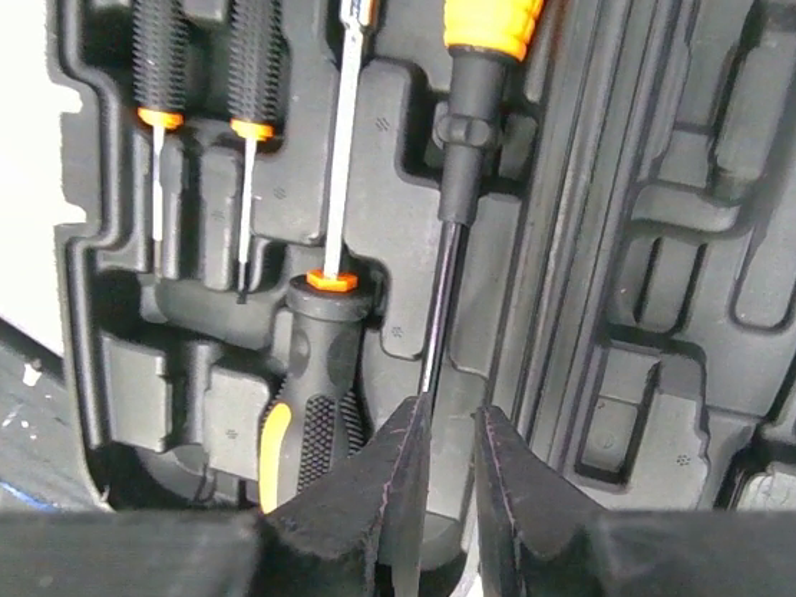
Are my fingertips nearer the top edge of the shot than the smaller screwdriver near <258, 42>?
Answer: no
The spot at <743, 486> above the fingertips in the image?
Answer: no
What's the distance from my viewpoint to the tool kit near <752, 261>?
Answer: ~6.8 inches
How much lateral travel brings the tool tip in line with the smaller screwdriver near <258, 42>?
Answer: left 2.0 inches
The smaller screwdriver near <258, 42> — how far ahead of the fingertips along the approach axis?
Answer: ~3.4 inches
